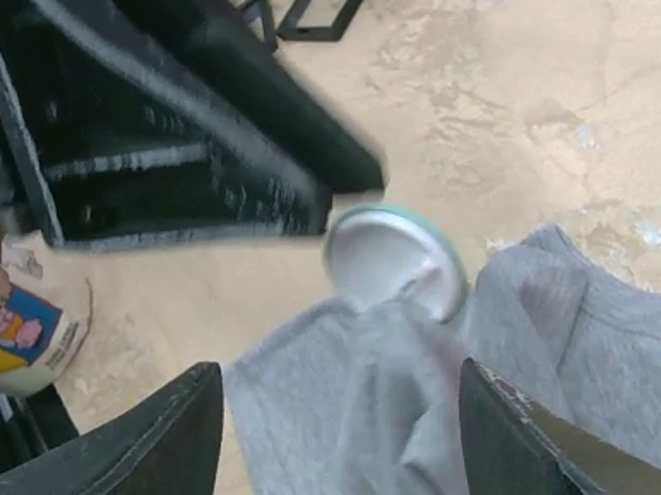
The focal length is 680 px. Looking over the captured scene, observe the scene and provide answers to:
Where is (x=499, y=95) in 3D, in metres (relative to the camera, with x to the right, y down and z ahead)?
(0.102, -0.092, 0.413)

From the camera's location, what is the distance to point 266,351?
41.2 centimetres

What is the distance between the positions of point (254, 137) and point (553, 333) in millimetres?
201

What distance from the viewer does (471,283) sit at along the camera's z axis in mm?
356

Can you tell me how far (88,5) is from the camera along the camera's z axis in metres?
0.174

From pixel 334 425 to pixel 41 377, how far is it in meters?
0.277

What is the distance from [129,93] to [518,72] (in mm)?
293

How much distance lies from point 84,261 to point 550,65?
1.335ft

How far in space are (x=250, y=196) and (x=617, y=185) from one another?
231 mm

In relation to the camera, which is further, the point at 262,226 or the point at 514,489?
the point at 262,226

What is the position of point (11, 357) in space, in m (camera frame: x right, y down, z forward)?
(-0.235, 0.081, 0.494)

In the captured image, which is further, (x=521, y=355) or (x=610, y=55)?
(x=610, y=55)

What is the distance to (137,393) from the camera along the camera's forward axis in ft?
1.527

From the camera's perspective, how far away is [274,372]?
1.315ft

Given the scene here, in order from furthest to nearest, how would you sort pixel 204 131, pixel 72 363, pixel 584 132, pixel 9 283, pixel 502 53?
pixel 72 363
pixel 9 283
pixel 502 53
pixel 584 132
pixel 204 131

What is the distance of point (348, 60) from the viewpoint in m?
0.514

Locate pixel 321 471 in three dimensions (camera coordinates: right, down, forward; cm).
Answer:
(-0.5, 11.9, 34.9)

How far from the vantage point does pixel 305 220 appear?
0.564 ft

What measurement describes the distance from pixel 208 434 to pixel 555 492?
7.3 cm

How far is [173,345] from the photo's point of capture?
1.538ft

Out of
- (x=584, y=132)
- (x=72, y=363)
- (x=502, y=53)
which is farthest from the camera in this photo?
(x=72, y=363)

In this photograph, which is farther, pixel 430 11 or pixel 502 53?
pixel 430 11

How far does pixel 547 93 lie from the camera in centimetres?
39.3
